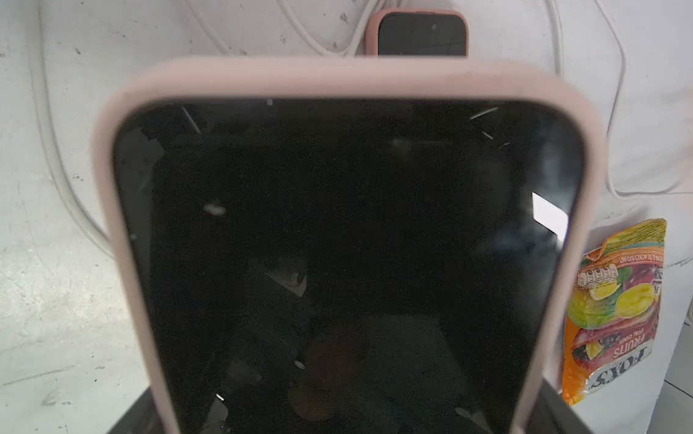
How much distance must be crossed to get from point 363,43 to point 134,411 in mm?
209

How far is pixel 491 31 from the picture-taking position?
0.917 ft

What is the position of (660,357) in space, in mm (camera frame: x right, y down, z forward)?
(382, 155, 554)

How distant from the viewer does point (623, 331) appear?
41.3 cm

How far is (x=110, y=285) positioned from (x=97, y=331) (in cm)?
2.4

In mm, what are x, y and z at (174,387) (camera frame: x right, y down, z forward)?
(-31, 28, 76)

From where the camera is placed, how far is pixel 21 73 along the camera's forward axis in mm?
161

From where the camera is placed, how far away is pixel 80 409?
0.724 feet

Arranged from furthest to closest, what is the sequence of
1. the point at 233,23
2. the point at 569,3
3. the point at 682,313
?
the point at 682,313 > the point at 569,3 > the point at 233,23

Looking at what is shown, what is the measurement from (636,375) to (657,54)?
0.351 metres

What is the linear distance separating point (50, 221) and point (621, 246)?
0.446 metres

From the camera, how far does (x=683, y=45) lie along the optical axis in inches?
15.61

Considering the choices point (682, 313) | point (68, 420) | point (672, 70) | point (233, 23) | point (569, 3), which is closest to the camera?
point (233, 23)

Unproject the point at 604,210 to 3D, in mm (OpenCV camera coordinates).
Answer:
(243, -9, 407)

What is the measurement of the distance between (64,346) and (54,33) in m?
0.142

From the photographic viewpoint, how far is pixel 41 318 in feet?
0.647

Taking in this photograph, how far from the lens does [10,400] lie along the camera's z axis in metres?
0.203

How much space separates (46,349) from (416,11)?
0.258 metres

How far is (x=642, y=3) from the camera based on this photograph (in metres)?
0.350

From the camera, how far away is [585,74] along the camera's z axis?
34.0 centimetres

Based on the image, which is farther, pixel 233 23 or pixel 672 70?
pixel 672 70

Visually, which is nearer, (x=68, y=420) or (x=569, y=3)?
(x=68, y=420)
